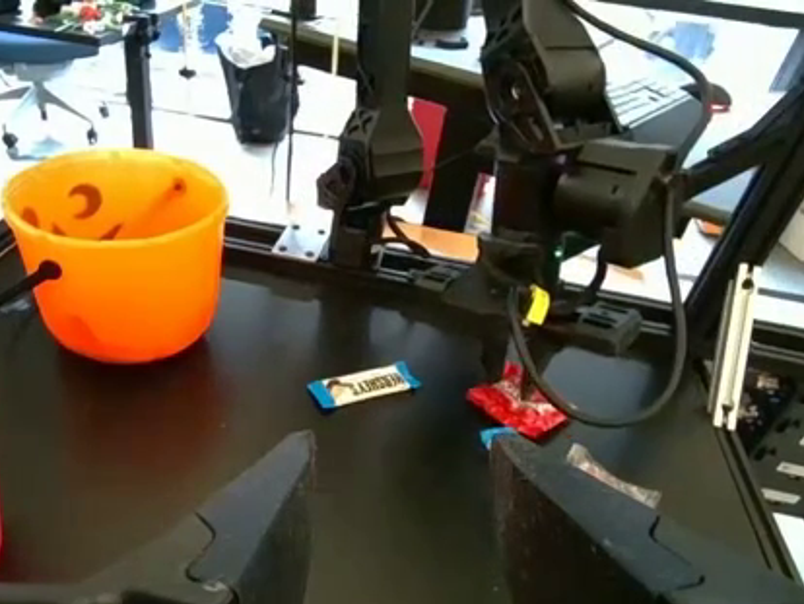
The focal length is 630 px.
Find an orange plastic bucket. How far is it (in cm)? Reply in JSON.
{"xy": [113, 212], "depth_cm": 58.3}
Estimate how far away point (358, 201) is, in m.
0.620
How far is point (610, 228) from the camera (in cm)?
40.1
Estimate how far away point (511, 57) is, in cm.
43.0
